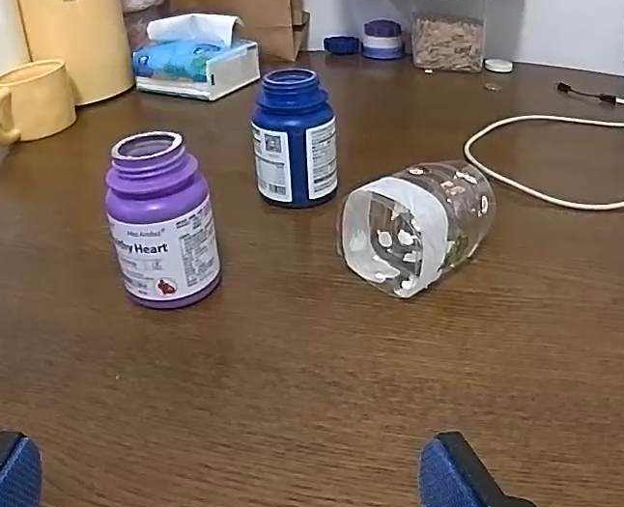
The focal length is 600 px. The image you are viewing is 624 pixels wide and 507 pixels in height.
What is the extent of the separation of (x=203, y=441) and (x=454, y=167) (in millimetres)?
231

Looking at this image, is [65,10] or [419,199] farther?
[65,10]

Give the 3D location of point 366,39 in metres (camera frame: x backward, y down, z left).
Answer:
(-0.832, -0.313, -0.086)

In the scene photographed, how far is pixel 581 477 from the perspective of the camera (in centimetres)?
24.8

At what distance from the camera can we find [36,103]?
0.622 m

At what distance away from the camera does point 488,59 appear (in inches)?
31.33

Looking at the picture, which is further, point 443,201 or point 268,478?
point 443,201

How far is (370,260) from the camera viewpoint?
0.374 meters

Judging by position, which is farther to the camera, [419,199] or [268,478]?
[419,199]

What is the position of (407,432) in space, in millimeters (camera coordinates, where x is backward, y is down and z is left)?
(-279, 86, -48)

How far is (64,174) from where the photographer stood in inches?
21.54

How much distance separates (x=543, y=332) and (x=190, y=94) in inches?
20.75

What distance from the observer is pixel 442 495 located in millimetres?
106

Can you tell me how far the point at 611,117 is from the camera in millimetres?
637

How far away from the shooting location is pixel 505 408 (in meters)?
0.287

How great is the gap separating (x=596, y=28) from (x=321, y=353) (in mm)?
724

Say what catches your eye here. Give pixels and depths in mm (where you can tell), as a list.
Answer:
- brown wooden table [530, 396]: 293 mm
- white cable [594, 204]
- tissue box [197, 63]: 681 mm
- purple bottle [160, 222]: 329 mm
- blue bottle [294, 137]: 427 mm
- clear glass cup [416, 227]
